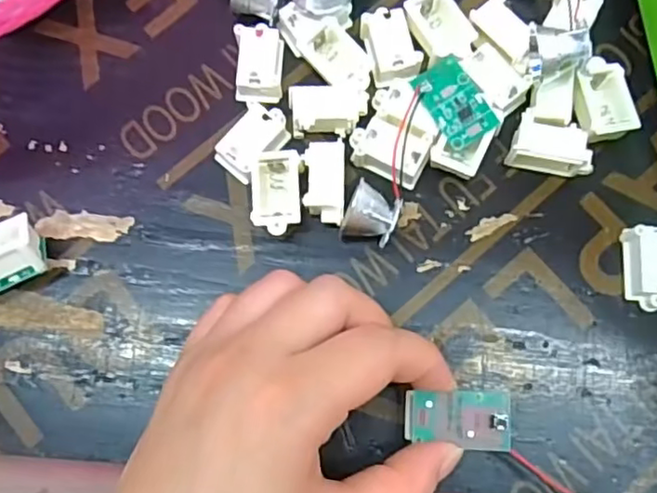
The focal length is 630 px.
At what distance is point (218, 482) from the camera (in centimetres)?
16.0

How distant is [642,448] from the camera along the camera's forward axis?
22.2cm

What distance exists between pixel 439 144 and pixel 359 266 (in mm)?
54

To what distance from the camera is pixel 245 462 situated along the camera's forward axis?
0.16 meters

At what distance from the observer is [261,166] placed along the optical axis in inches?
9.03

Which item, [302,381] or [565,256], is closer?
[302,381]

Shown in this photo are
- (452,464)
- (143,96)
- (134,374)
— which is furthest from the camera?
(143,96)

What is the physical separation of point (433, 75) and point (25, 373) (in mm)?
186

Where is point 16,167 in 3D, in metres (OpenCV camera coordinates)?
(-0.122, -0.031, 0.245)

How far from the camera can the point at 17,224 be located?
0.22 meters

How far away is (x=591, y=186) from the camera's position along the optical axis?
0.24 m

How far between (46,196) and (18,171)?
0.02 meters

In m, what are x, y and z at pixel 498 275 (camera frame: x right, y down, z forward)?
(0.064, 0.011, 0.235)

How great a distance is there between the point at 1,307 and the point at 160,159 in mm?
82

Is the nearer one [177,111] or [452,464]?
[452,464]

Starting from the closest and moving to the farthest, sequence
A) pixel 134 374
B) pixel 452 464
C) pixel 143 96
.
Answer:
pixel 452 464
pixel 134 374
pixel 143 96

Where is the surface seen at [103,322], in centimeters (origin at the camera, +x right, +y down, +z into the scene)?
(-8.4, 2.8, 23.2)

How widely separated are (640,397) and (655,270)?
46 mm

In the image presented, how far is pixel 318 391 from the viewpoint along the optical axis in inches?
6.69

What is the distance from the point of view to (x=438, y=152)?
0.759ft

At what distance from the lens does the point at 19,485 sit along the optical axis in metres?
0.21

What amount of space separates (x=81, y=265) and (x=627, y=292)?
0.20 meters
